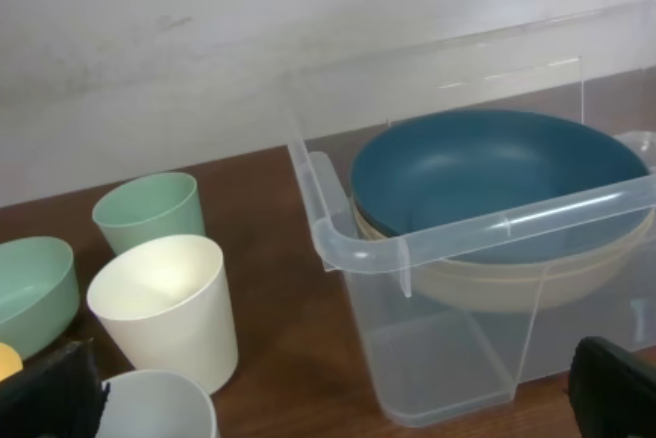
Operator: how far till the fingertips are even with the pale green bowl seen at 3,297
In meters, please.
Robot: roughly 0.262 m
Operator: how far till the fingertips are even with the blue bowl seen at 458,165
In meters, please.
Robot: roughly 0.322 m
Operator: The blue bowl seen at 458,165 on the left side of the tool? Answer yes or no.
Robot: no
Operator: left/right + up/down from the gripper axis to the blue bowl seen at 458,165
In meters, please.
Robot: right by 0.102 m, down by 0.095 m
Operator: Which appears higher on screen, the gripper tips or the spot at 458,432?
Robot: the gripper tips
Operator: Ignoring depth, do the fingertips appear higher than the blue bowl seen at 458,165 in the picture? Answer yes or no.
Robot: no
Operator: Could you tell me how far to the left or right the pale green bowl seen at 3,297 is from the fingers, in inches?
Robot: left by 11.3 in
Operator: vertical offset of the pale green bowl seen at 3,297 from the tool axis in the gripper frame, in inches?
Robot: down by 7.6 in
